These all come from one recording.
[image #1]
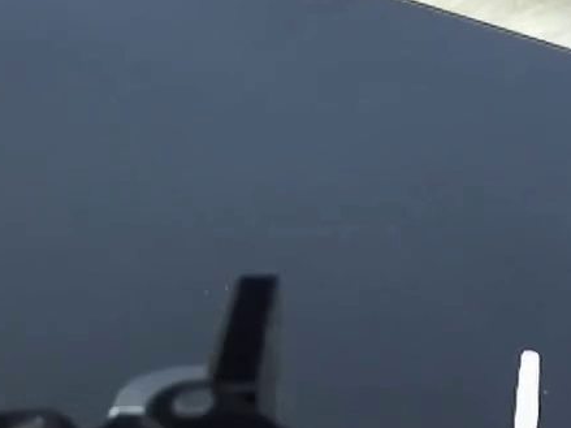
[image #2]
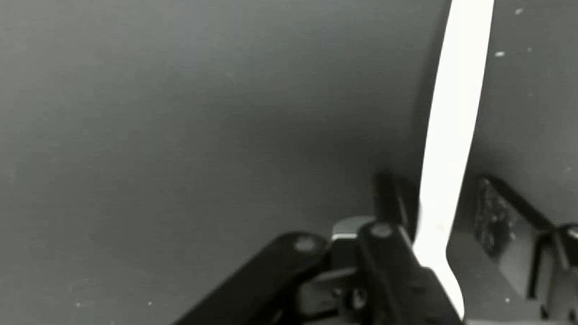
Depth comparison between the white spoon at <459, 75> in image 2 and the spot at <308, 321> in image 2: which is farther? The white spoon at <459, 75> in image 2.
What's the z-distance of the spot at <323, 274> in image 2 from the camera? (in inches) 4.6 inches.
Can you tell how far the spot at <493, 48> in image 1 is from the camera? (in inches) 22.9 inches.
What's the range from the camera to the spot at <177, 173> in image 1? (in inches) 26.0 inches.
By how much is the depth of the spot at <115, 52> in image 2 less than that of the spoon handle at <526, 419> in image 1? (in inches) 17.5 inches.
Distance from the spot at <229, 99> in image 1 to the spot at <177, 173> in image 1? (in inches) 2.5 inches.
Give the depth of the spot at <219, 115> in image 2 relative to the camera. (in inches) 6.9 inches.
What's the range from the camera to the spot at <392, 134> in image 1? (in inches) 24.0 inches.
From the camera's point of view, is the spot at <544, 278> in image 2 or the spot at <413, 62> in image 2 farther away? The spot at <413, 62> in image 2.
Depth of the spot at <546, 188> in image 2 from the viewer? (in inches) 6.4 inches.
